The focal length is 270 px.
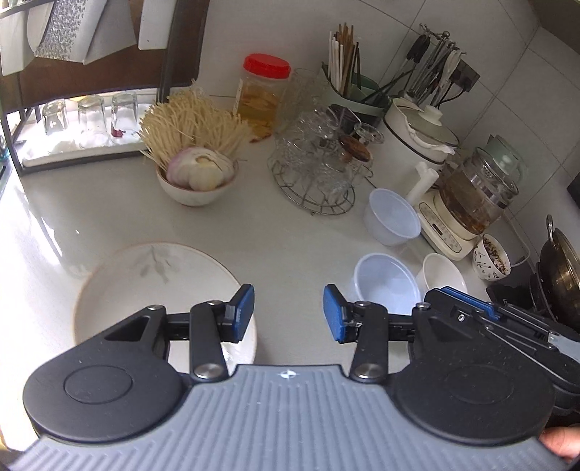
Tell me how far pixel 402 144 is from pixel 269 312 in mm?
406

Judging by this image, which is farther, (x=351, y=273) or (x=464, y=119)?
(x=464, y=119)

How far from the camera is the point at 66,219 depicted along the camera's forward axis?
11.28 inches

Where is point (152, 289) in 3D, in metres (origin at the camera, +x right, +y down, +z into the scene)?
(-0.155, 0.070, 0.271)

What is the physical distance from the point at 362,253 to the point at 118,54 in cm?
51.9

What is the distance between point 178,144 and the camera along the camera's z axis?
32.8 centimetres

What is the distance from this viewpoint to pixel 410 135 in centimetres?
47.5

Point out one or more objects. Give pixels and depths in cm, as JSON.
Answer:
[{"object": "white plate", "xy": [152, 286], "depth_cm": 27.2}, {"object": "amber jar", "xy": [263, 94], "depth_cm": 47.2}, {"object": "white countertop", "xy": [91, 217], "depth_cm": 30.6}]

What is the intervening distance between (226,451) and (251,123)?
54.2 centimetres

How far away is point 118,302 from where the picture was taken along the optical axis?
24.9 cm

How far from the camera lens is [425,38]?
477mm

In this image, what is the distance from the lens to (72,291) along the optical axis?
0.240 meters

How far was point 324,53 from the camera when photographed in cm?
51.4

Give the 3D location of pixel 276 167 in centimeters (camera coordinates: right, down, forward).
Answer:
(-2.6, -11.2, 50.4)

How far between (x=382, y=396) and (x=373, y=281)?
0.381 metres

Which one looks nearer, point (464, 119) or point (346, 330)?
point (346, 330)

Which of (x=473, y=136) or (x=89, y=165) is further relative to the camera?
(x=473, y=136)

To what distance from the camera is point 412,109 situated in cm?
53.4
